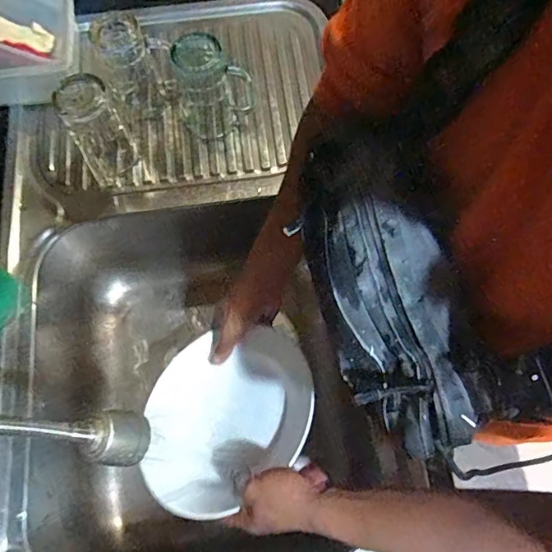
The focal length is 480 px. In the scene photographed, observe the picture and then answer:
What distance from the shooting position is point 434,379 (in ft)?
0.997

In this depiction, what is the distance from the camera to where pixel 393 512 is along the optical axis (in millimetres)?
409

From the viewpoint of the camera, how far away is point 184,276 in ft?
2.611

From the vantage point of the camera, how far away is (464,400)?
0.290 metres

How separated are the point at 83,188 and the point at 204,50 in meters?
0.253

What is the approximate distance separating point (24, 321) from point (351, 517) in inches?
17.81

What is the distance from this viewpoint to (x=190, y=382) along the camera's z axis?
2.037 ft

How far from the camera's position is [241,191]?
667 mm

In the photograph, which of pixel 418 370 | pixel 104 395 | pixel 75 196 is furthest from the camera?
pixel 104 395

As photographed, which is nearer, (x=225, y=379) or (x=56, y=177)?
(x=225, y=379)

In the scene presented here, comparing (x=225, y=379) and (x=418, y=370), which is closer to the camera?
(x=418, y=370)

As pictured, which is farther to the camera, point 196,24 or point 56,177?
point 196,24

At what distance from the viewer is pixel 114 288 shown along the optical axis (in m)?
0.781

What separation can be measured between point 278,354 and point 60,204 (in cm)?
36.5

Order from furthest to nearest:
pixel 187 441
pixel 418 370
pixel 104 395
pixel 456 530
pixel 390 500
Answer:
pixel 104 395
pixel 187 441
pixel 390 500
pixel 456 530
pixel 418 370

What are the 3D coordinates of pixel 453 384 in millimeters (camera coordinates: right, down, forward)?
(109, 67, 296)

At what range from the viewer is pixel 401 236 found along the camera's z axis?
317 millimetres

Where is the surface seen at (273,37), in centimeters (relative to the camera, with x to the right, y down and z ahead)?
(-0.3, -37.0, 74.8)

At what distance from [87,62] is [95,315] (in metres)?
0.392

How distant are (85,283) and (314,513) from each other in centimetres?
50.9

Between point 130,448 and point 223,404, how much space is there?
17.5cm

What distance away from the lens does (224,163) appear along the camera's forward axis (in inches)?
26.76

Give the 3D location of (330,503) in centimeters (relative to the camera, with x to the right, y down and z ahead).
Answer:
(4.9, 20.4, 43.1)
